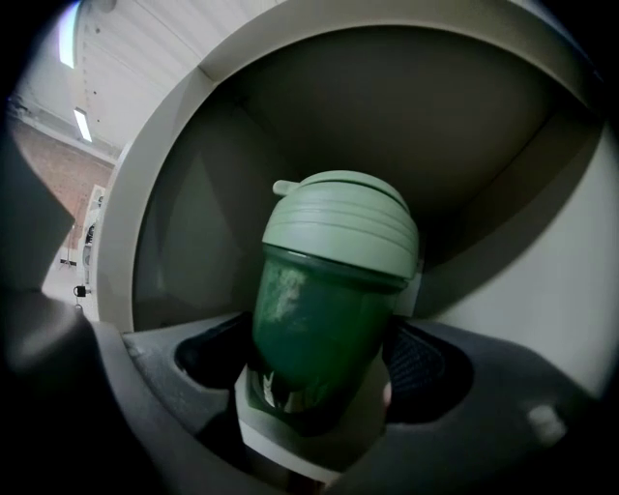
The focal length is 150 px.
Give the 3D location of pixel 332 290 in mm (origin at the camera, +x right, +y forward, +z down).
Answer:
(11, 75, 25)

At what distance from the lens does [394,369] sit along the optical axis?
78 mm

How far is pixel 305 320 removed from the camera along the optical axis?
0.252 feet

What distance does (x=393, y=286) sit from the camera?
81 mm

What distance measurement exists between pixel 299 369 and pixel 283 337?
0.023 metres

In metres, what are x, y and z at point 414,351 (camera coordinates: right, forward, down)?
(0.062, 0.065, 0.064)

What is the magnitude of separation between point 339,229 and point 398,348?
9.1cm

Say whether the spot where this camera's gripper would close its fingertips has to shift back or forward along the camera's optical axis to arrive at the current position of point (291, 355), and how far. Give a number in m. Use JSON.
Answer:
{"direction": "back", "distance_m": 0.030}

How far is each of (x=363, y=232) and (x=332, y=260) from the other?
0.022 meters

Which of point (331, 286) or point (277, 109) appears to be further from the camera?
point (277, 109)

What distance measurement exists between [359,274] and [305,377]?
0.241 ft

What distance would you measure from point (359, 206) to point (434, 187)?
0.597ft

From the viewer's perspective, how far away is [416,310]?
10.90 inches

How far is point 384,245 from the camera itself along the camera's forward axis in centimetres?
7.6

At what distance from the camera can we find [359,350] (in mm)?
79

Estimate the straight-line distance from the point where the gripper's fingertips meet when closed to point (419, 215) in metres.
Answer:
0.284

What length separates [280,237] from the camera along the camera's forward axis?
9.0cm

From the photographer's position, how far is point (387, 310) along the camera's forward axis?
0.089 m

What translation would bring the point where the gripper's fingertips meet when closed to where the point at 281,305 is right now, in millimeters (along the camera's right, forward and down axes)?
(-11, -23, -16)

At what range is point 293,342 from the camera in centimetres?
7.7

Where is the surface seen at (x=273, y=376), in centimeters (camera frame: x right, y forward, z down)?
(-2.6, 7.8, 9.1)

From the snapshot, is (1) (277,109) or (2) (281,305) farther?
(1) (277,109)

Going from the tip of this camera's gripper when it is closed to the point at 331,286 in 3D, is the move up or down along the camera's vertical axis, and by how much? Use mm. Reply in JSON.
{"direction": "up", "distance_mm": 30}

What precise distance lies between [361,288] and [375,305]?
18mm
